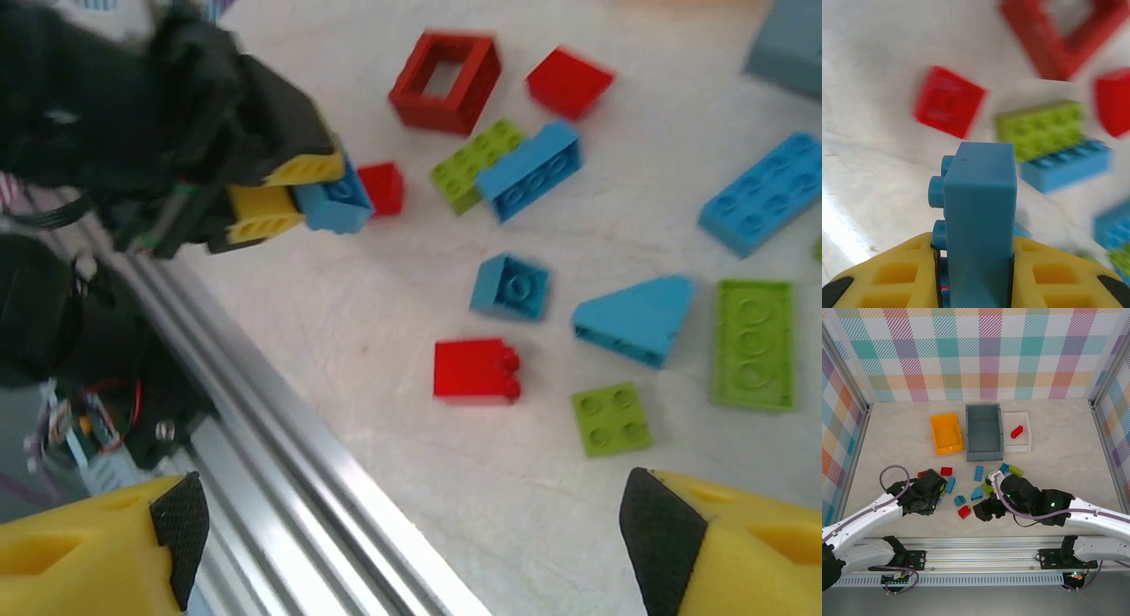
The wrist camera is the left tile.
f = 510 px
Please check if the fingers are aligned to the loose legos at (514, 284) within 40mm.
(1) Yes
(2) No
2
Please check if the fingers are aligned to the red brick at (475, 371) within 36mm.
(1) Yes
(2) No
2
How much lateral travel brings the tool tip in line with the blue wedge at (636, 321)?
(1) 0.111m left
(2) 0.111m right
2
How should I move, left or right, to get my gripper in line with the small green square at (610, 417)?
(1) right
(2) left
1
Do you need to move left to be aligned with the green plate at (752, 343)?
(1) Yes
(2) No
2
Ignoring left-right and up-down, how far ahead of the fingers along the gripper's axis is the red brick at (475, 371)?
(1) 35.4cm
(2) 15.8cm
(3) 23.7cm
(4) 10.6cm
2
